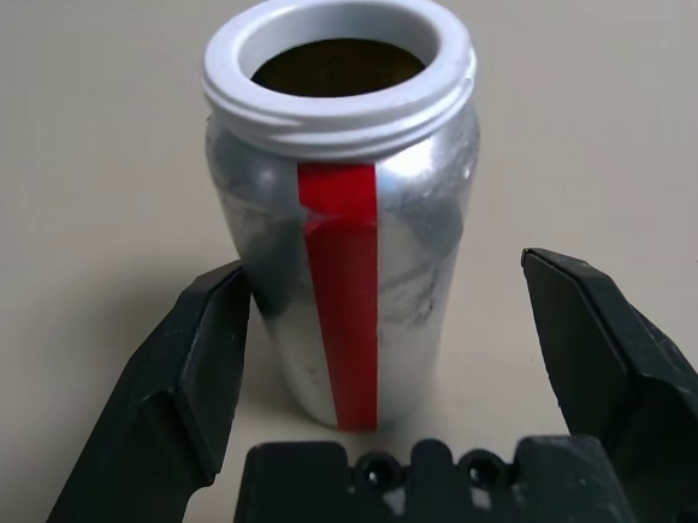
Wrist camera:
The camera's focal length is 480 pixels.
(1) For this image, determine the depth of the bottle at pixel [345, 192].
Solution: 3.1 inches
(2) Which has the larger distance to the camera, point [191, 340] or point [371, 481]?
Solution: point [191, 340]
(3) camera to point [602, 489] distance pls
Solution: 2.3 inches
